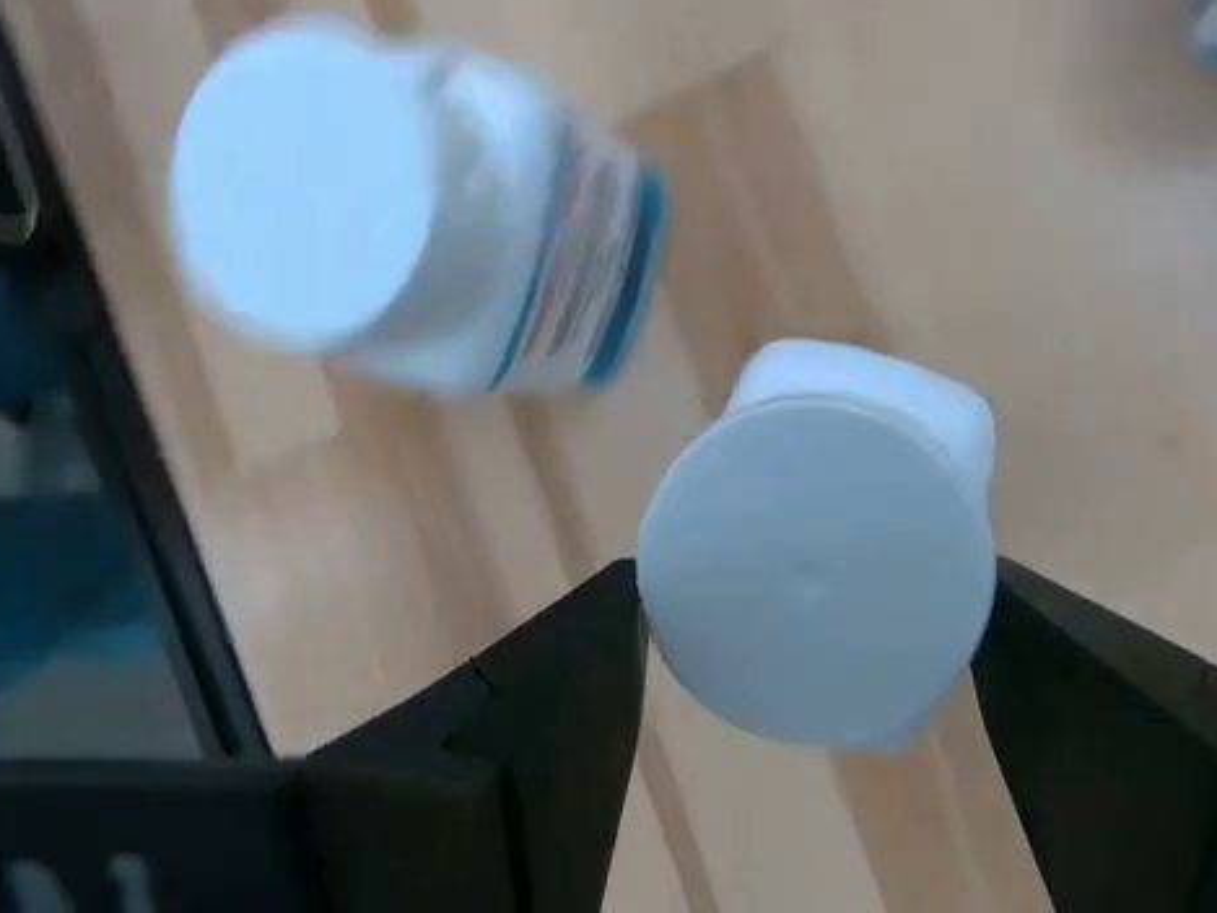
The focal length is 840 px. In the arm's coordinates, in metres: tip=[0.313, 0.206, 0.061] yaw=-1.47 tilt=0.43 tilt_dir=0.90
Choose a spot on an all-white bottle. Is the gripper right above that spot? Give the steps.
All-white bottle: at (816, 577)
Where the gripper would land: (816, 597)
Gap right in the image ≈ 0.004 m
Gap up in the image ≈ 0.008 m
Image right, in the arm's axes = (cos(yaw), sin(yaw)) = (cos(-1.47), sin(-1.47)) = (0.101, -0.995)
Image up, in the arm's axes = (-sin(yaw), cos(yaw)) = (0.995, 0.101)
Move = gap right · image right + gap up · image up = 0.004 · (0.101, -0.995) + 0.008 · (0.995, 0.101) = (0.008, -0.003) m
Target = tip + move = (0.313, 0.206) + (0.008, -0.003) = (0.321, 0.203) m
Length of the move = √(0.008² + (-0.003)²) = 0.009 m
Lined up (within 0.02 m)? 0.009 < 0.02, so yes
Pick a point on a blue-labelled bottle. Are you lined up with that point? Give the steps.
Blue-labelled bottle: at (385, 213)
Where the gripper would land: (816, 597)
Gap right in the image ≈ -0.049 m
Gap up in the image ≈ 0.048 m
Image right, in the arm's axes = (cos(yaw), sin(yaw)) = (cos(-1.47), sin(-1.47)) = (0.101, -0.995)
Image up, in the arm's axes = (-sin(yaw), cos(yaw)) = (0.995, 0.101)
Move = gap right · image right + gap up · image up = -0.049 · (0.101, -0.995) + 0.048 · (0.995, 0.101) = (0.043, 0.054) m
Target = tip + move = (0.313, 0.206) + (0.043, 0.054) = (0.356, 0.260) m
Length of the move = √(0.043² + 0.054²) = 0.069 m
Lined up (within 0.02 m)? 0.069 ≥ 0.02, so no
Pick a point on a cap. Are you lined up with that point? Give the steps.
Cap: at (668, 626)
Where the gripper would land: (816, 597)
Gap right in the image ≈ -0.013 m
Gap up in the image ≈ 0.001 m
Image right, in the arm's axes = (cos(yaw), sin(yaw)) = (cos(-1.47), sin(-1.47)) = (0.101, -0.995)
Image up, in the arm's axes = (-sin(yaw), cos(yaw)) = (0.995, 0.101)
Move = gap right · image right + gap up · image up = -0.013 · (0.101, -0.995) + 0.001 · (0.995, 0.101) = (0.000, 0.013) m
Target = tip + move = (0.313, 0.206) + (0.000, 0.013) = (0.313, 0.219) m
Length of the move = √(0.000² + 0.013²) = 0.013 m
Lined up (within 0.02 m)? 0.013 < 0.02, so yes
